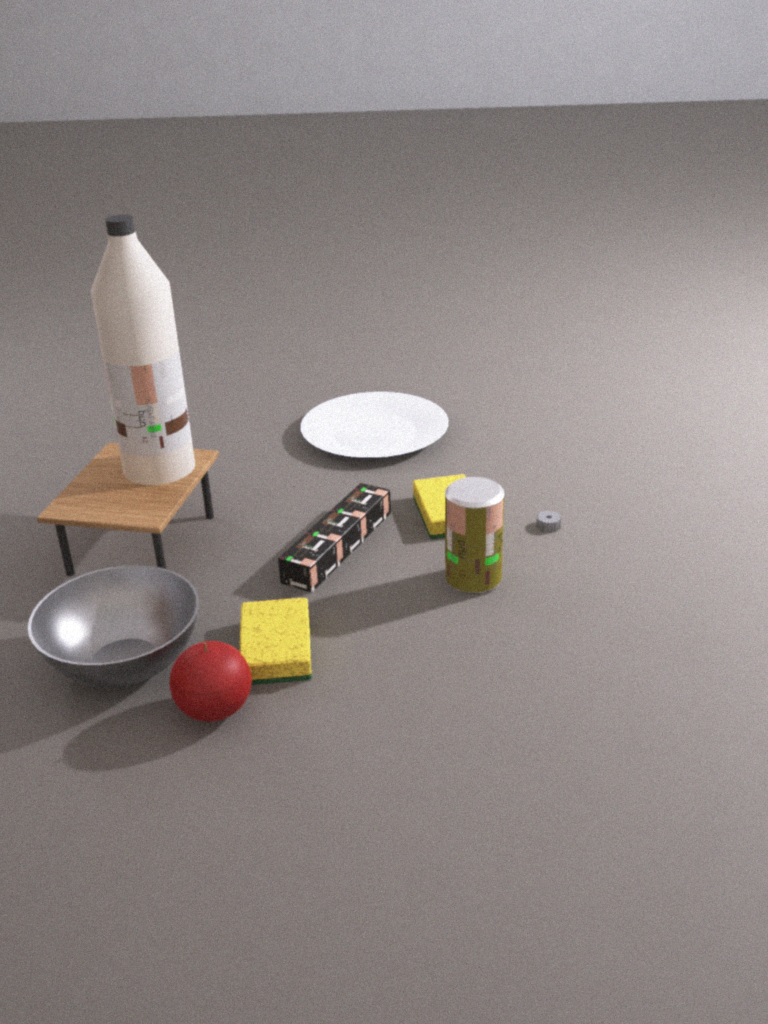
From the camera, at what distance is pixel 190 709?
1.026 metres

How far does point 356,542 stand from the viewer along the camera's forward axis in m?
1.319

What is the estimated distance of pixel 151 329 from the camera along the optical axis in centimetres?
120.1

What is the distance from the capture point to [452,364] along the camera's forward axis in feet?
5.930

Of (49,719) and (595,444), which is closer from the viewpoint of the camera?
(49,719)

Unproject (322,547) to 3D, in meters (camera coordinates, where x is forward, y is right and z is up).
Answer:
(1.260, -0.072, -0.042)

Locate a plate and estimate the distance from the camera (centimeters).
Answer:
[374, 424], 161.1 centimeters

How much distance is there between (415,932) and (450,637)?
0.379 m

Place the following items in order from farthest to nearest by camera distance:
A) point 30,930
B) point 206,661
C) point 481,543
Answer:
point 481,543 > point 206,661 > point 30,930

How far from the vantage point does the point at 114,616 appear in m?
1.186

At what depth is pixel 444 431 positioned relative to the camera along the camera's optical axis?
5.081ft

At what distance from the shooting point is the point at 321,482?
4.826 feet

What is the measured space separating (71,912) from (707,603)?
2.410ft

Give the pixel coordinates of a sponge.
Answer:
(276, 640)

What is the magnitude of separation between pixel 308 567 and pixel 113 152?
2535 mm

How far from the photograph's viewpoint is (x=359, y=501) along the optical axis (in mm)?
1349

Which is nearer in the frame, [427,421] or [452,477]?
[452,477]

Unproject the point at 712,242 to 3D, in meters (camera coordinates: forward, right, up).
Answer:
(2.337, 0.718, 0.589)

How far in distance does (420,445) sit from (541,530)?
25.7 centimetres
